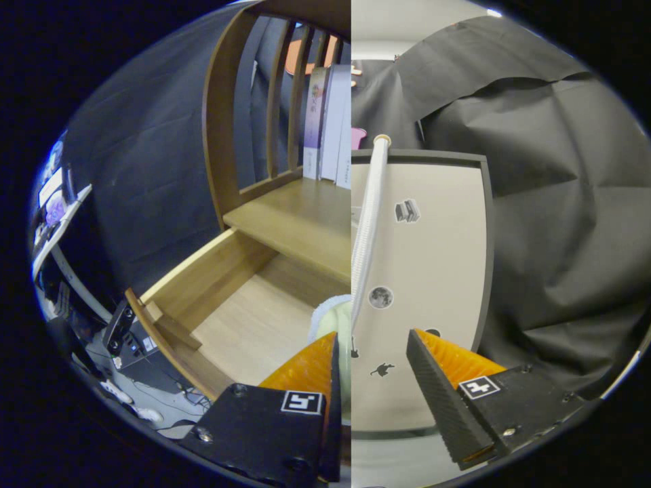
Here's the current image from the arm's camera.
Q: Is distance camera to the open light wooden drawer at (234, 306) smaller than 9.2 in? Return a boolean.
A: false
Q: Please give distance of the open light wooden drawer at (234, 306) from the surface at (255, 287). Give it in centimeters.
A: about 5.0 cm
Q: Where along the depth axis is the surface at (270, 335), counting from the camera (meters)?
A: about 0.261 m
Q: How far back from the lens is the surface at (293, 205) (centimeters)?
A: about 29.1 cm
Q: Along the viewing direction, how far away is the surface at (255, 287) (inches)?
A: about 12.8 in
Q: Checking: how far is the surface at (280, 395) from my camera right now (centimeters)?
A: about 5.8 cm
